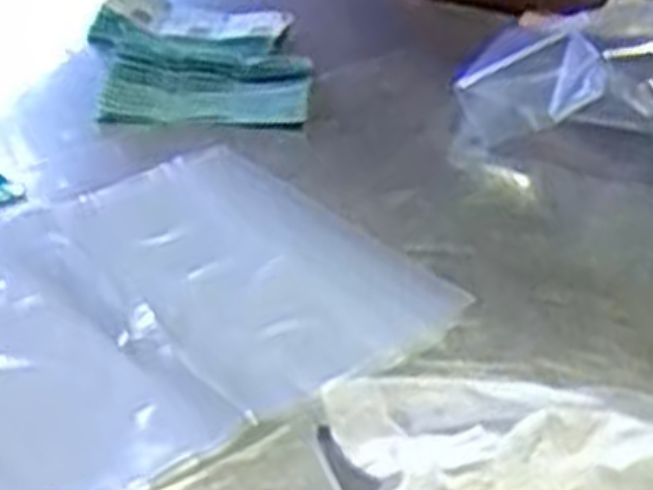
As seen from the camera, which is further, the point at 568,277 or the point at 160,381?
the point at 568,277

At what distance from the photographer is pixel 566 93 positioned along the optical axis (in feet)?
3.247

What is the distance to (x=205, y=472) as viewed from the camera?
0.681m

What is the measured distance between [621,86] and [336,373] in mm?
366

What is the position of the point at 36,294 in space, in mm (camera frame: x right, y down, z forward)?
(-169, 29, 774)

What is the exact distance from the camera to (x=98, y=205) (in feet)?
2.831

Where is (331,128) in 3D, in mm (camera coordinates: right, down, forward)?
(3, -84, 967)

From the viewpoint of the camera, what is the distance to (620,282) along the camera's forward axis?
0.870m

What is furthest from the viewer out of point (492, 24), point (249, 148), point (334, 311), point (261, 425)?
point (492, 24)

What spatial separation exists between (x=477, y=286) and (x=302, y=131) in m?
0.198

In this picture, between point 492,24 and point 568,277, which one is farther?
point 492,24

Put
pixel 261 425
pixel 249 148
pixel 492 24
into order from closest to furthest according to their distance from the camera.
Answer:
pixel 261 425
pixel 249 148
pixel 492 24

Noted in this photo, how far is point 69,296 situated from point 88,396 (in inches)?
3.42

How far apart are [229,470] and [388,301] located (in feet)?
0.548

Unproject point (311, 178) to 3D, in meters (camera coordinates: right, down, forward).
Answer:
(-0.010, -0.045, 0.907)

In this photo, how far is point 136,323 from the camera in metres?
0.756

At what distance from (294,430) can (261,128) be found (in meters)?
0.304

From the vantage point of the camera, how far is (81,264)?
797 mm

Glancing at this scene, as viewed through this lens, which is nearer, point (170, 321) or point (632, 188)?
point (170, 321)

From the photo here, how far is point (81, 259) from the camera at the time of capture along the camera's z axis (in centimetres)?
80.2

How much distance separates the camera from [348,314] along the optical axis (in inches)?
31.01

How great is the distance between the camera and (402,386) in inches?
28.83

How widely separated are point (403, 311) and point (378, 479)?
15.3 centimetres
